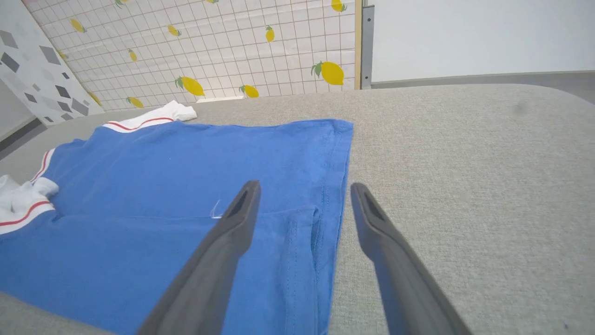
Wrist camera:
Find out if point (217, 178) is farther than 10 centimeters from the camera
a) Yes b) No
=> a
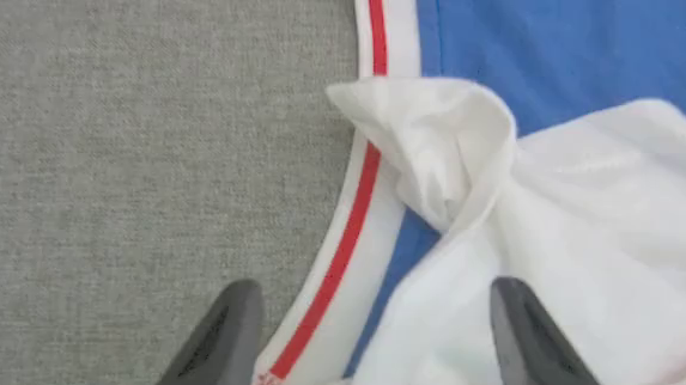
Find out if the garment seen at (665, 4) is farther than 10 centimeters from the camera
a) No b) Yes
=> b
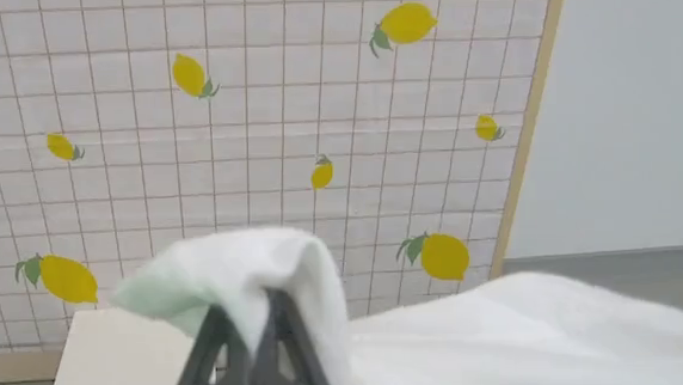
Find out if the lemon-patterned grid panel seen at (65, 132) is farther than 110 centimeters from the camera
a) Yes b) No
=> b
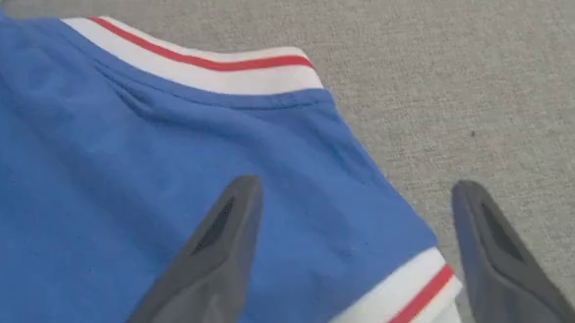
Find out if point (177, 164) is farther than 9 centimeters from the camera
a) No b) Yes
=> b
